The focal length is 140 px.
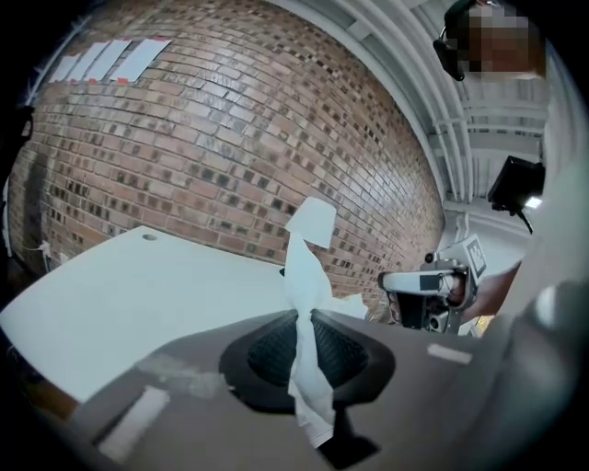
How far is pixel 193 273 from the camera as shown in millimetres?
343

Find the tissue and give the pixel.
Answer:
[306,269]

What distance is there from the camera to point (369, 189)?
86.7cm

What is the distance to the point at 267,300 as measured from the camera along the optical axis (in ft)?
1.282

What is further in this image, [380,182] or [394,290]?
[380,182]

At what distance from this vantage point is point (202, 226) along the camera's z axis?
1.751 feet

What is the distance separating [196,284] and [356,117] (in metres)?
1.159

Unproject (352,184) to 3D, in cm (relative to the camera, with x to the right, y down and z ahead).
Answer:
(33.2, -34.7, 79.5)

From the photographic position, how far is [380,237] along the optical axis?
1070 millimetres

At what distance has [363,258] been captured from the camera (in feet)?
3.397

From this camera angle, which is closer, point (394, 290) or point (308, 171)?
point (394, 290)

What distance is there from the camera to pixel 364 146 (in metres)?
0.755

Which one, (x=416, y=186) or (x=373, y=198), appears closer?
(x=373, y=198)

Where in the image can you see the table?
[128, 289]

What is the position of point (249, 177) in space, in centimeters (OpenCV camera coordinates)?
(-21.2, -27.8, 56.0)

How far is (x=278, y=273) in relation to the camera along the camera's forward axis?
2.022ft

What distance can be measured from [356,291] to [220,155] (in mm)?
1330

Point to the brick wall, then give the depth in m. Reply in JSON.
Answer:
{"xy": [230, 138], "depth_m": 0.475}

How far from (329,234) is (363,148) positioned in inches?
26.18

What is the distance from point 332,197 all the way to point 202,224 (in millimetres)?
679
